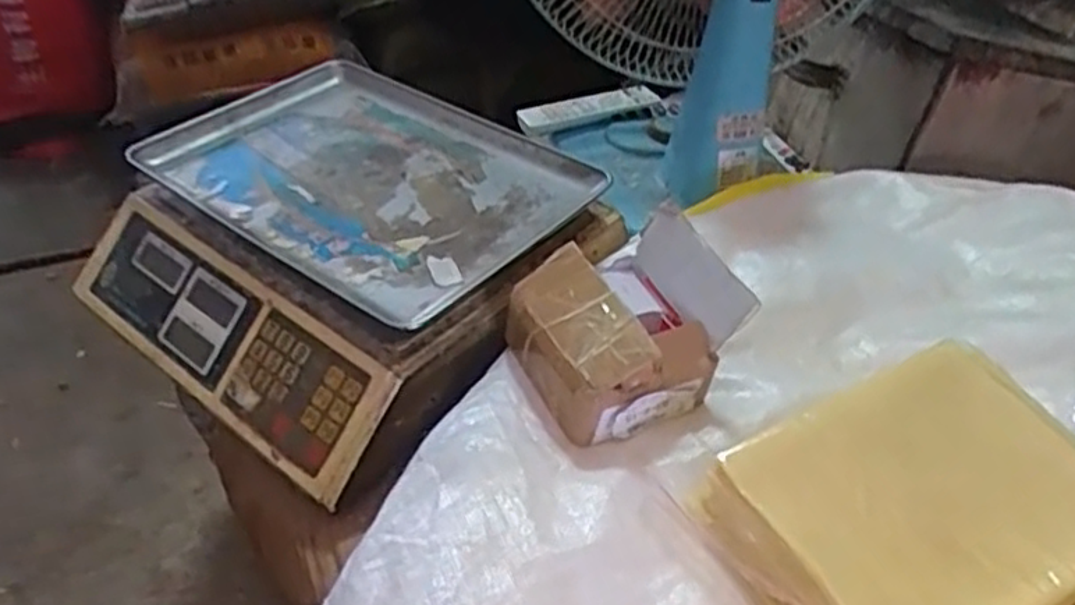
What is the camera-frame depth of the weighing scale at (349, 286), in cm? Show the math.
Edge pixels: (278, 471), (596, 167)
True size across the view ≈ 34.4 cm
Apparent size = √((596 - 278)² + (471 - 167)²) = 440 px
Focal length ≈ 850 px
Depth = focal length × true size / apparent size = 850 × 34.4 / 440 = 66.5 cm
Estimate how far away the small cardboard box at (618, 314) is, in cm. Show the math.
Edge pixels: (535, 389), (725, 264)
True size across the view ≈ 14.5 cm
Apparent size = √((725 - 535)² + (389 - 264)²) = 227 px
Depth = focal length × true size / apparent size = 850 × 14.5 / 227 = 54.3 cm
